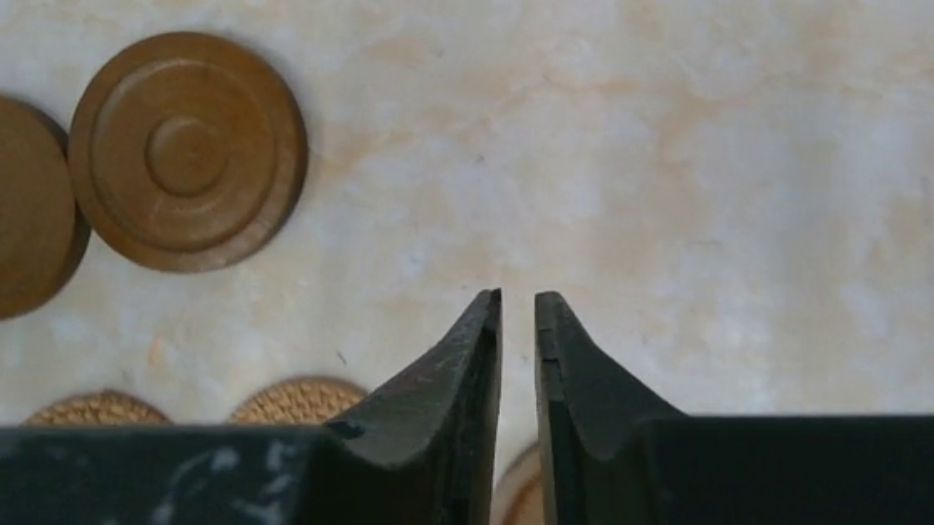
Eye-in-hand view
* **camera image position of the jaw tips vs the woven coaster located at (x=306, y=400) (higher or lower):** Higher.
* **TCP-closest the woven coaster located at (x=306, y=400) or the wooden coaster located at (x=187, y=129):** The woven coaster.
